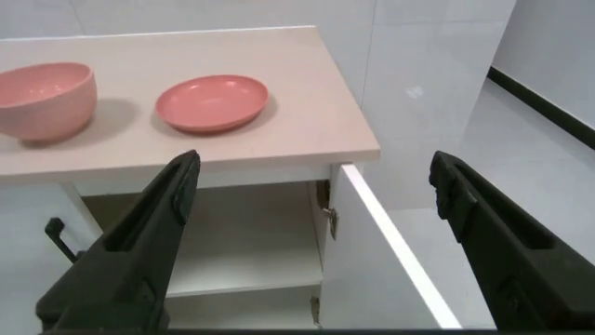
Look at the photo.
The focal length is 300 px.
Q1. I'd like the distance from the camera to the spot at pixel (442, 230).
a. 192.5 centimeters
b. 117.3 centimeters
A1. b

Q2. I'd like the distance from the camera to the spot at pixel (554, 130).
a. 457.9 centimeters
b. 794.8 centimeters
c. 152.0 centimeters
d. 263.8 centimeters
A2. c

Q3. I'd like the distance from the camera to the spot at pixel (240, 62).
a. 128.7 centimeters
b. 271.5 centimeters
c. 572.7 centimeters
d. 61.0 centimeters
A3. d

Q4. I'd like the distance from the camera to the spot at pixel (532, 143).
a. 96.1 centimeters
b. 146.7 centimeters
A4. b

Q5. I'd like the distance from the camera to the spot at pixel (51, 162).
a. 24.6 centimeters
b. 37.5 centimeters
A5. b

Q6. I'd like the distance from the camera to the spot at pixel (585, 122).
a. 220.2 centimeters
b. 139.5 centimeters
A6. b

